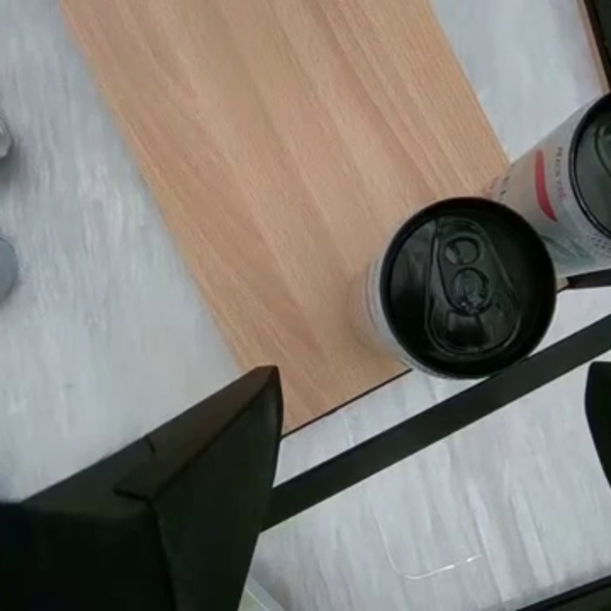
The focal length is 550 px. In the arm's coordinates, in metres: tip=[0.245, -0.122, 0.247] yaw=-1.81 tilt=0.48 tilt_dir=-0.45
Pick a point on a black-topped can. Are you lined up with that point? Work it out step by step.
Black-topped can: pixel (464, 291)
Going straight down, the gripper lands at: (357, 376)
Gap right in the image ~ 0.021 m
Gap up in the image ~ 0.029 m
Image right, in the arm's axes = (cos(yaw), sin(yaw)) = (cos(-1.81), sin(-1.81)) = (-0.237, -0.972)
Image up, in the arm's axes = (-sin(yaw), cos(yaw)) = (0.972, -0.237)
Move = gap right * image right + gap up * image up = 0.021 * (-0.237, -0.972) + 0.029 * (0.972, -0.237) = (0.023, -0.027) m
Goal = tip + move = (0.245, -0.122) + (0.023, -0.027) = (0.268, -0.149) m
Distance to move = sqrt(0.023**2 + (-0.027)**2) = 0.035 m
Lined up (within 0.02 m)? 0.035 >= 0.02, so no
